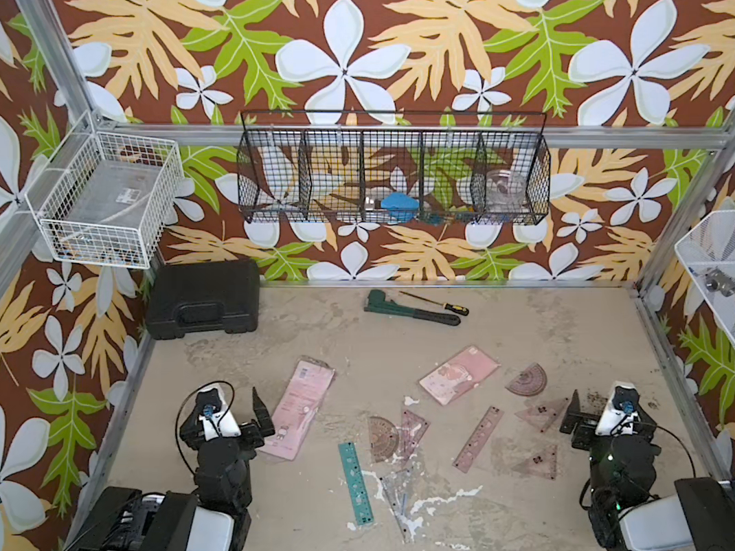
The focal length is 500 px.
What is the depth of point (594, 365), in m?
1.087
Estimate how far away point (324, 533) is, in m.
0.862
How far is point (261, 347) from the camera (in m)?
1.111
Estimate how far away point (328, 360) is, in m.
1.089
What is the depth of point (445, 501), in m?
0.898
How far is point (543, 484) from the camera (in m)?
0.921
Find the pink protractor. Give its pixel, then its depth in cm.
(383, 435), 97.9 cm
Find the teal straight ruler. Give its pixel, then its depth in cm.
(349, 456), 95.0 cm
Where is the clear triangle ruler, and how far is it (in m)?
(406, 488), 0.910 m
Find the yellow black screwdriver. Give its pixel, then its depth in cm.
(462, 311), 116.2 cm
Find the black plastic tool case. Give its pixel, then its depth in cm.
(215, 296), 118.8 cm
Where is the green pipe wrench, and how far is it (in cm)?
(378, 301), 117.9 cm
